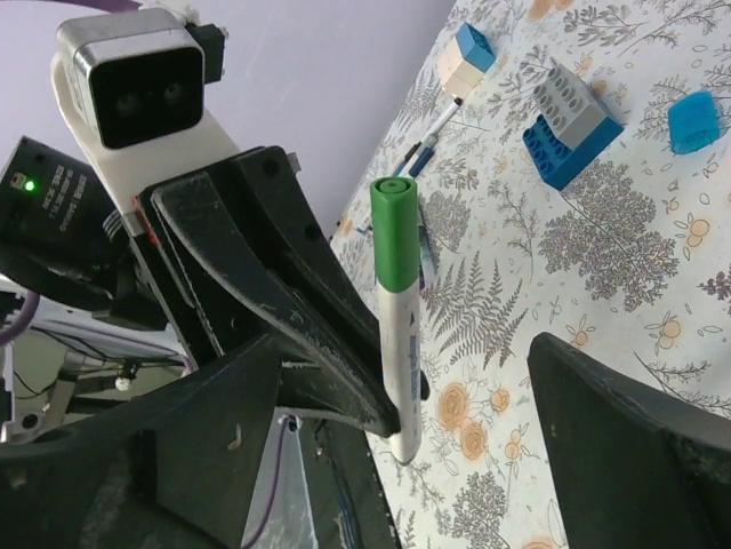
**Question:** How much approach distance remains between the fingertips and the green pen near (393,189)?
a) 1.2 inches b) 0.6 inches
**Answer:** b

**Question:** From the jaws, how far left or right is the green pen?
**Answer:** 0.1 inches to the left

